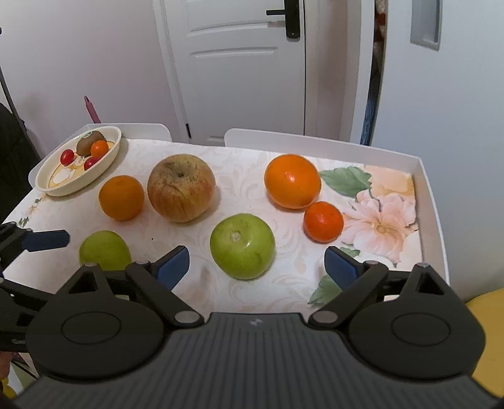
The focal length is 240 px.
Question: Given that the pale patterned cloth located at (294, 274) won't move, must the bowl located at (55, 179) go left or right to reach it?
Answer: right

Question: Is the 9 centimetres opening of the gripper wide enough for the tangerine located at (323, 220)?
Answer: Yes.

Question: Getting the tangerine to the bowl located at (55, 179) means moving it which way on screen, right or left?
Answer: left

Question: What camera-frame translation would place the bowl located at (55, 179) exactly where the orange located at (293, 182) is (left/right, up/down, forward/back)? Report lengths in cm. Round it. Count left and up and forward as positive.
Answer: [-43, -2, -11]

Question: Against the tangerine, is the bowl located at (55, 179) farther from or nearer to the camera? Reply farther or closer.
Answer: farther

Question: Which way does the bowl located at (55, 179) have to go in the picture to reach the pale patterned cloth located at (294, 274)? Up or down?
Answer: down

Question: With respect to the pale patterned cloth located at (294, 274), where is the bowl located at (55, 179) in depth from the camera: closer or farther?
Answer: farther

